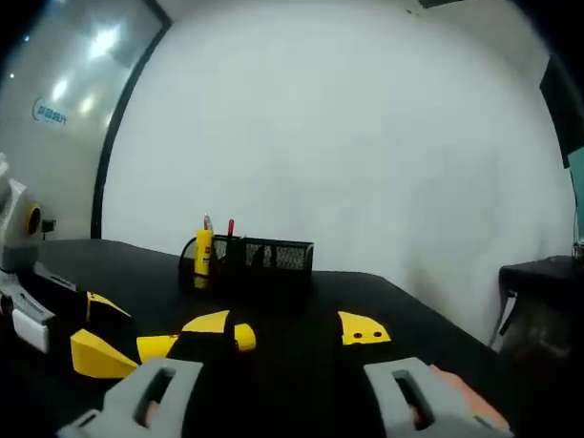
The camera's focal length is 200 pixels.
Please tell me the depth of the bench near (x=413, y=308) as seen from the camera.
277 mm
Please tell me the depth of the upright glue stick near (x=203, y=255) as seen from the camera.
341 mm
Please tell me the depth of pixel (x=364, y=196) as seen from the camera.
587 mm
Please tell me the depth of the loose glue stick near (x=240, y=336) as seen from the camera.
162 mm
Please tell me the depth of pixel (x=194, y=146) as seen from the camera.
642 mm
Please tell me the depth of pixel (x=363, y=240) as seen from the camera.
583 mm
